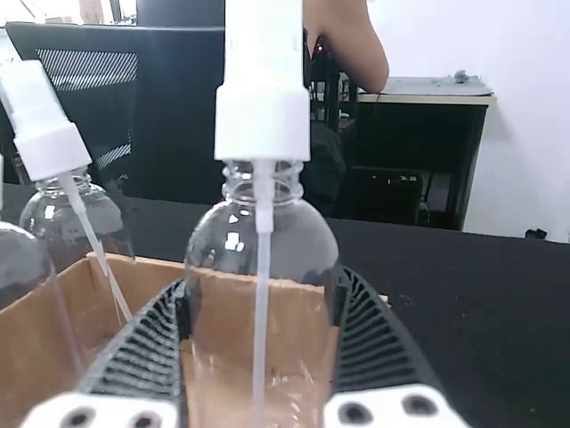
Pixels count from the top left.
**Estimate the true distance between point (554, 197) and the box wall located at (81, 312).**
1846 millimeters

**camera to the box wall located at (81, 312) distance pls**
162 millimeters

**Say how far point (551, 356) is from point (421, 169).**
1651 millimeters

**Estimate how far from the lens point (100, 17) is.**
2113 millimeters

